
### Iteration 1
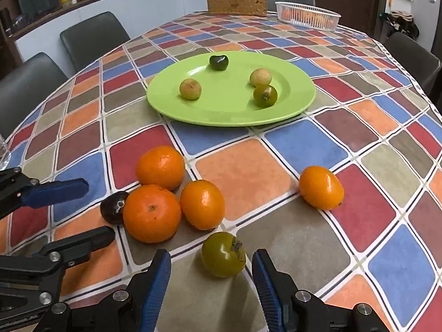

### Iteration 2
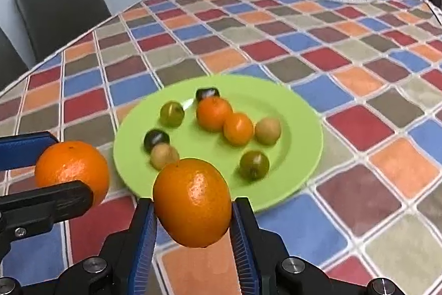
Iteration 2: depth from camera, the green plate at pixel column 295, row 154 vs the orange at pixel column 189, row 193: farther
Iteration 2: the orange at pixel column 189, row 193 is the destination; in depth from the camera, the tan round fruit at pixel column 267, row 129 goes closer
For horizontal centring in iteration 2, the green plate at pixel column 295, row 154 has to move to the left.
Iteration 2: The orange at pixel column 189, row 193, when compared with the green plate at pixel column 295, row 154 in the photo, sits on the left.
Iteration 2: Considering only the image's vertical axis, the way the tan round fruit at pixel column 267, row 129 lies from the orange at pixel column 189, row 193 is up.
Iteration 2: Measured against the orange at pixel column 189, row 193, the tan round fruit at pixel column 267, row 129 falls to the right in the image.
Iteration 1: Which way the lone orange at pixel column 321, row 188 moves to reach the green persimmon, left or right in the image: left.
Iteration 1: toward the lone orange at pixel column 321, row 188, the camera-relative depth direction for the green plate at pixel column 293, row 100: closer
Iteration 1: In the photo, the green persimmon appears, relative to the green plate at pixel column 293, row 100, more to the left.
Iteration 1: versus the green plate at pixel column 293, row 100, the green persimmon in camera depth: closer
